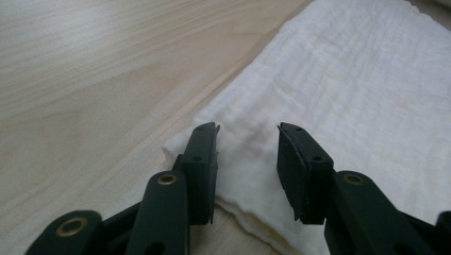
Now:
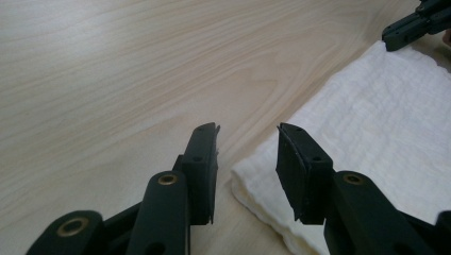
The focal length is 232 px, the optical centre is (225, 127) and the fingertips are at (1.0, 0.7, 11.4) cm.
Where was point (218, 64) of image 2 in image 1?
[197, 17]
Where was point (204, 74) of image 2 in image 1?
[181, 27]
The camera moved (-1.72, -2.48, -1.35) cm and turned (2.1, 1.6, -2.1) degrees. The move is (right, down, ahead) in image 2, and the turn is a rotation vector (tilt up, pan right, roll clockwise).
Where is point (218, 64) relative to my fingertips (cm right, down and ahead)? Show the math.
Match in image 1: (197, 17)
Lens distortion: small
With the camera's turn undone = (197, 17) rotated by (-2.1, -1.6, 2.1) degrees = (195, 26)
Shift in y = 26 - 64 = -38 px
Pixels from centre = 26 - 127 = -101 px
Depth = (focal length * move down - pixels from centre * move ahead) / shift = (232 * (-2.48) - (-101) * (-1.35)) / (-38) = (-575.36 - 136.35) / (-38) = -711.71 / (-38) = 18.7 cm
Right of the camera = (x - centre x) * depth / focal length = (218 - 225) * 18.7 / 232 = -0.6 cm
Down from the camera = (y - centre y) * depth / focal length = (64 - 127) * 18.7 / 232 = -5.1 cm
From the fingertips = (right, down, depth) - fingertips = (-0.6, -5.1, 18.7) - (1.0, 0.7, 11.4) = (-1.6, -5.8, 7.3) cm
Between the fingers? no
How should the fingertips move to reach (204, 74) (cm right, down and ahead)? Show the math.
Match in image 1: (181, 27)
Lens distortion: small
With the camera's turn undone = (181, 27) rotated by (-2.1, -1.6, 2.1) degrees = (178, 35)
Shift in y = 35 - 74 = -39 px
Pixels from centre = 35 - 127 = -92 px
Depth = (focal length * move down - pixels from centre * move ahead) / shift = (232 * (-2.48) - (-92) * (-1.35)) / (-39) = (-575.36 - 124.2) / (-39) = -699.56 / (-39) = 17.9 cm
Right of the camera = (x - centre x) * depth / focal length = (204 - 225) * 17.9 / 232 = -1.6 cm
Down from the camera = (y - centre y) * depth / focal length = (74 - 127) * 17.9 / 232 = -4.1 cm
From the fingertips = (right, down, depth) - fingertips = (-1.6, -4.1, 17.9) - (1.0, 0.7, 11.4) = (-2.6, -4.8, 6.5) cm
Between the fingers? no
